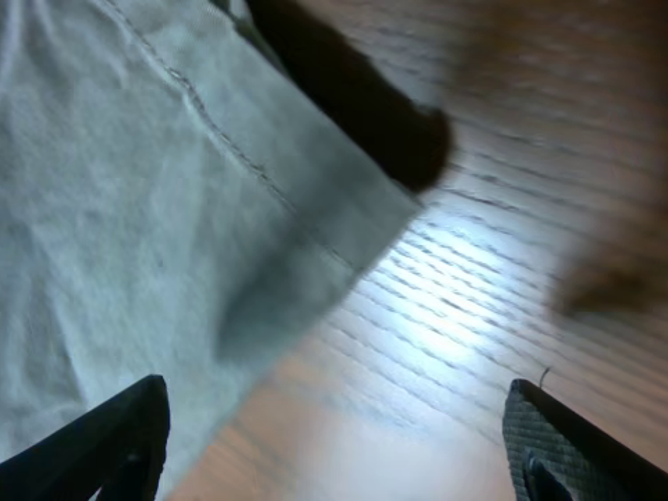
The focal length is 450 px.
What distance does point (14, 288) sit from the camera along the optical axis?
177 millimetres

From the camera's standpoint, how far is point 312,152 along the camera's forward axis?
0.365 feet

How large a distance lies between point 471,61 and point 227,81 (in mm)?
59

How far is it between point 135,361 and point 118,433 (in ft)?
0.340

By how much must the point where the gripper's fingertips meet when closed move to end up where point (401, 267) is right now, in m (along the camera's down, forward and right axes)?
(-0.030, 0.022, 0.017)

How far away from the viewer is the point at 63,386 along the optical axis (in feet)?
0.615

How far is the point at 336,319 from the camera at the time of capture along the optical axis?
0.450 ft

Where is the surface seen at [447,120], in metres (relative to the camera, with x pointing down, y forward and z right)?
(-0.027, 0.094, 0.024)

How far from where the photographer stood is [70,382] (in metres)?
0.185

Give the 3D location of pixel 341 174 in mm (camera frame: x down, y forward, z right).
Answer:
(-19, 111, 2)

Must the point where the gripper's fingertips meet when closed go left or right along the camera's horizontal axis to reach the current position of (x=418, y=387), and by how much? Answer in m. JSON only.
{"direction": "right", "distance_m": 0.025}

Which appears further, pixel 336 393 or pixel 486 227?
pixel 336 393

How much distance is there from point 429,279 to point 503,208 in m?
0.027

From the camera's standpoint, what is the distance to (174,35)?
0.373 ft

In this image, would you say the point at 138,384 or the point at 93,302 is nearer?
the point at 138,384

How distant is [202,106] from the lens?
0.118m

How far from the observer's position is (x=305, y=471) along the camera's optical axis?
18.7cm

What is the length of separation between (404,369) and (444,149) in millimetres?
68

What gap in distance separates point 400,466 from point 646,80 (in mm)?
136

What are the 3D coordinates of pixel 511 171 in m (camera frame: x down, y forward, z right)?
(-0.016, 0.093, 0.037)

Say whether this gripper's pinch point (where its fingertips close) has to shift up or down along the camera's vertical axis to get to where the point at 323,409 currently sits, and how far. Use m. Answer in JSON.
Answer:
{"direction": "down", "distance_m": 0.023}

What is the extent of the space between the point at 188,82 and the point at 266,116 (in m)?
0.024

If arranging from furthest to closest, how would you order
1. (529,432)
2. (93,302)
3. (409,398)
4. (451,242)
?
(93,302), (409,398), (451,242), (529,432)

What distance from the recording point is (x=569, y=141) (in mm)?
86

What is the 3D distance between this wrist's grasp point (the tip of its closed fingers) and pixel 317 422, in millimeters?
77

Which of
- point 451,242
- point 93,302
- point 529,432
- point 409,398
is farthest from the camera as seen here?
point 93,302
